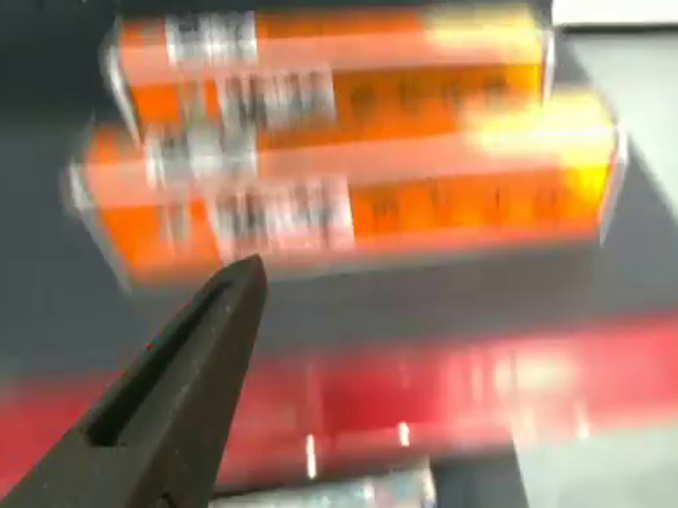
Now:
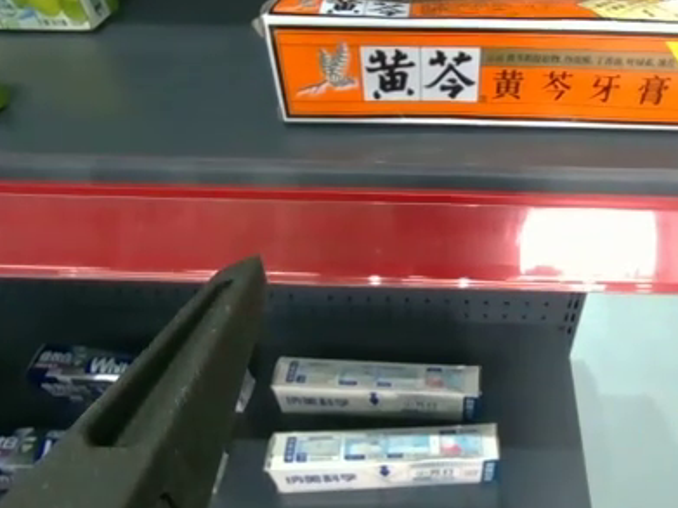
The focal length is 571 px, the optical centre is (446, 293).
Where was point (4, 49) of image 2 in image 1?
out of view
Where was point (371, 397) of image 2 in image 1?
hidden
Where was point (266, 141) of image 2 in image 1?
[110, 320]
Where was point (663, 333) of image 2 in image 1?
hidden
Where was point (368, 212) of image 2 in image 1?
[247, 395]
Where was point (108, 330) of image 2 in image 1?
out of view
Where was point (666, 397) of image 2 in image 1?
hidden
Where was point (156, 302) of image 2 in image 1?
hidden
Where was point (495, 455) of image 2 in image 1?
[434, 493]
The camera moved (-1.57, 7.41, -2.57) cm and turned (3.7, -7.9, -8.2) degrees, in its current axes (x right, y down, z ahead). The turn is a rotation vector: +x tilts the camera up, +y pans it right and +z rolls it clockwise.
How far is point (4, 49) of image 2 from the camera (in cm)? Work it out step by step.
Match in image 1: out of view, so can't triangulate
Estimated depth ≈ 32.7 cm
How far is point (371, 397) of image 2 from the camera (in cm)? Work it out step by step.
Match in image 1: hidden, so can't triangulate
Estimated depth ≈ 63.6 cm
